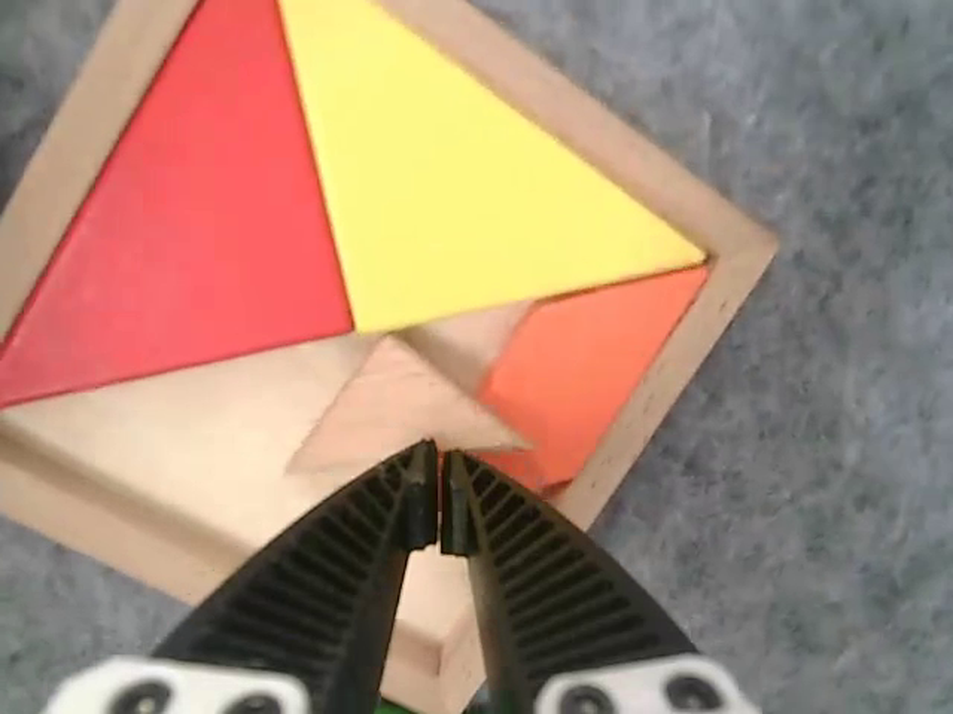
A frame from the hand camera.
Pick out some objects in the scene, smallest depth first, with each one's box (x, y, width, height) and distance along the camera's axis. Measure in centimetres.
- red triangle block: [0, 0, 353, 406], 12.0 cm
- wooden puzzle tray: [0, 0, 776, 714], 12.2 cm
- yellow triangle block: [280, 0, 424, 332], 12.5 cm
- orange parallelogram block: [479, 266, 228, 223], 13.2 cm

